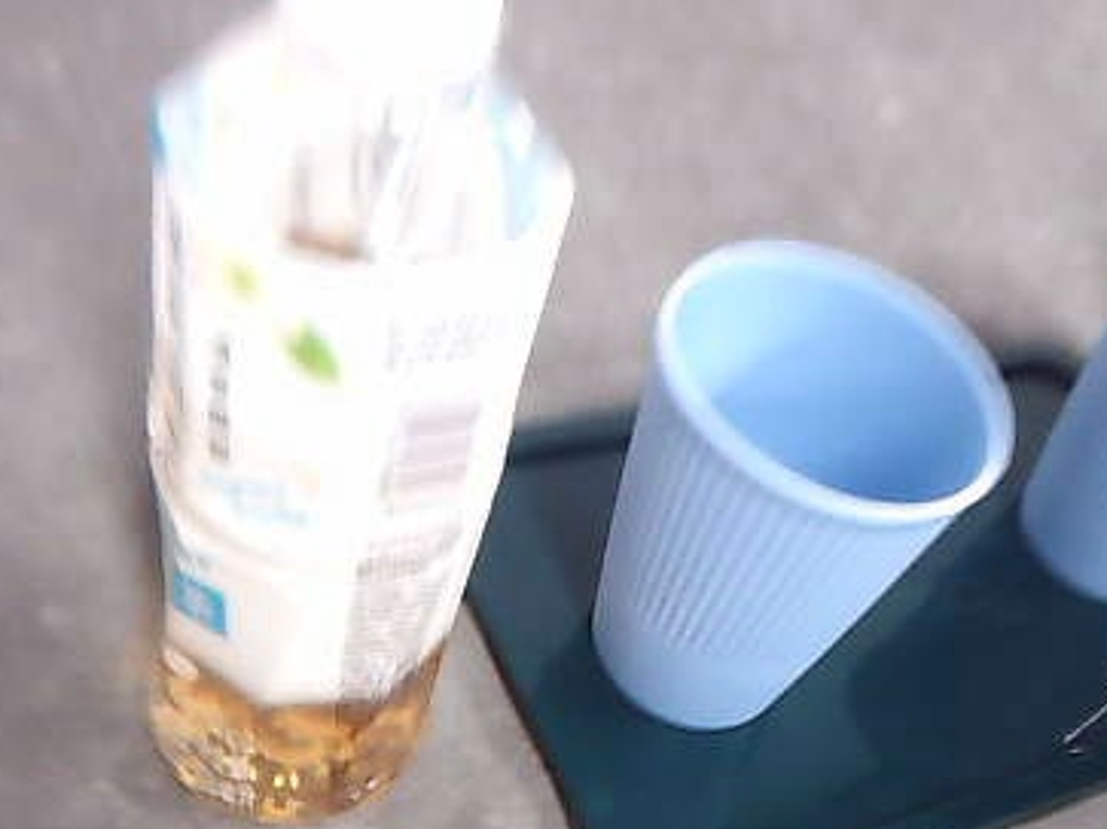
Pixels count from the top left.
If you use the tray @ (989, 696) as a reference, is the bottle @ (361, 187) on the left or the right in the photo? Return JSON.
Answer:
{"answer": "left"}
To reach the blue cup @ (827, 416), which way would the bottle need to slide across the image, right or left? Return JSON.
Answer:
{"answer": "right"}
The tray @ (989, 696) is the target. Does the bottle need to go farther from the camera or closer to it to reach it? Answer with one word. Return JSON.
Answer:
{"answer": "farther"}
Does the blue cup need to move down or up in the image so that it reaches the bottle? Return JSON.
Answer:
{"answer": "up"}
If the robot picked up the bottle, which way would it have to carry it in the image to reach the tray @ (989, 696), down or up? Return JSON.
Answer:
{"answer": "down"}
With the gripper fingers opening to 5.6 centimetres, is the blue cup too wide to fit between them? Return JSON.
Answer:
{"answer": true}
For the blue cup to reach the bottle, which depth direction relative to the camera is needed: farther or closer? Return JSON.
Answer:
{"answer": "closer"}
